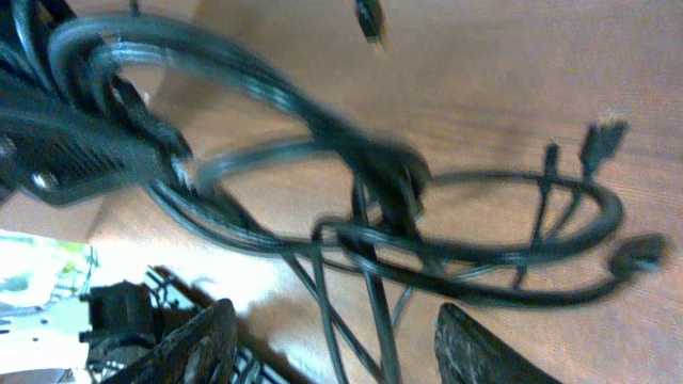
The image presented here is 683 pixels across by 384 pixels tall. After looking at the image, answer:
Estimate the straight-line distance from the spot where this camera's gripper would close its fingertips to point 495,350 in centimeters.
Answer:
4.2

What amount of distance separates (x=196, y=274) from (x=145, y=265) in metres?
0.17

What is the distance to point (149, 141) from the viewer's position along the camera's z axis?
117 millimetres

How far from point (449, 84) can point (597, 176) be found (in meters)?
0.19

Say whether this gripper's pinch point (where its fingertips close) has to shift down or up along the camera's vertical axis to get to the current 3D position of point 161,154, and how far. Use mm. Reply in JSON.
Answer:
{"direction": "up", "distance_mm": 48}

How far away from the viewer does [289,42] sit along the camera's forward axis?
2.111ft

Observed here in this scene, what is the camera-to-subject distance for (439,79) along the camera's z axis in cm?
43.5

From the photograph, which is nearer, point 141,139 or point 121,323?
point 141,139

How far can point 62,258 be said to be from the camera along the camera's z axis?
6.916 feet

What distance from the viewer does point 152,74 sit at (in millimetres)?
901

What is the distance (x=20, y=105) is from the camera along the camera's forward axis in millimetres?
111

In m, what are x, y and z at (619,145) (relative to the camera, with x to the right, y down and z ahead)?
(0.252, -0.041, 0.307)

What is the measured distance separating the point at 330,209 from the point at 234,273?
0.19 meters

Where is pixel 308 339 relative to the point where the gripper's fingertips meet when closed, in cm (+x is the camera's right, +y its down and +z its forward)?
(-3.6, 14.5, 32.4)

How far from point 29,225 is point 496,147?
3.160 ft

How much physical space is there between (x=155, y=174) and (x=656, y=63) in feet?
1.37

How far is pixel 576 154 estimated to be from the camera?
325mm

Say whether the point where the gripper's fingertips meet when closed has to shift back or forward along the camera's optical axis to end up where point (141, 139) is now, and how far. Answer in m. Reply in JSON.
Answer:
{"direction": "forward", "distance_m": 0.022}

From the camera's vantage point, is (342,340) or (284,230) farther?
(284,230)

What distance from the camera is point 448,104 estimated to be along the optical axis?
1.366 ft

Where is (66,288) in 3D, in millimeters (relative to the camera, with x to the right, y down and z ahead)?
(-1663, 594, 2097)

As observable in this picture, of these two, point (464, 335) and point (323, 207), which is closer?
point (464, 335)

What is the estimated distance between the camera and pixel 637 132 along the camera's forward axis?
0.995ft

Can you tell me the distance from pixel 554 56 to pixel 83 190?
42.8 cm

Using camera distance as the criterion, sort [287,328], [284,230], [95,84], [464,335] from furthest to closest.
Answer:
[284,230] → [287,328] → [95,84] → [464,335]

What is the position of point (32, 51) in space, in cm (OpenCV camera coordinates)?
(-10.4, -4.8, 11.7)

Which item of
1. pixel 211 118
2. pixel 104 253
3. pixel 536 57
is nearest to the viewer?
pixel 536 57
